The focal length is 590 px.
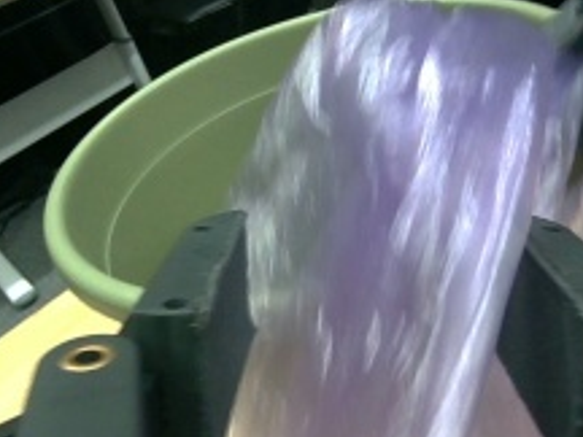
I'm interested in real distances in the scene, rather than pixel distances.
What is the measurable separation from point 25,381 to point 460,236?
447 millimetres

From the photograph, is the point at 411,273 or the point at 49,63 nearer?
the point at 411,273

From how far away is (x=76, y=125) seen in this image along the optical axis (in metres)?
2.22

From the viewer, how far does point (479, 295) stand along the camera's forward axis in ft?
0.30

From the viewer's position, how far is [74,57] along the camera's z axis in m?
2.10

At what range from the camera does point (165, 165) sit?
0.993ft

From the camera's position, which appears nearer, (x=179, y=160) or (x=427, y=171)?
(x=427, y=171)

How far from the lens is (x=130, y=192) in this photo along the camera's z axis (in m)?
0.28

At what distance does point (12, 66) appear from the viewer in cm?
197.6

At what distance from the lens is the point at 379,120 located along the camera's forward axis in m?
0.11

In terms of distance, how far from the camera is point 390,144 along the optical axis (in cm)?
11.0

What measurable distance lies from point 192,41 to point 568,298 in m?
2.00

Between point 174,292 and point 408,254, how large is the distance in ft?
0.13

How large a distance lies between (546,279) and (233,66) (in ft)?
0.85

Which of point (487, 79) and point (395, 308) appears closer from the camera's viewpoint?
point (395, 308)

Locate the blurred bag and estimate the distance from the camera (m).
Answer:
(403, 222), 0.101 m

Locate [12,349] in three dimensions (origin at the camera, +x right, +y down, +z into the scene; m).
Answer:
(-0.230, 0.109, 0.491)

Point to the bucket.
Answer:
(160, 182)

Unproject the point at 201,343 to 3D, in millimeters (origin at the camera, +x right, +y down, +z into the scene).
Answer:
(-12, 16, 76)
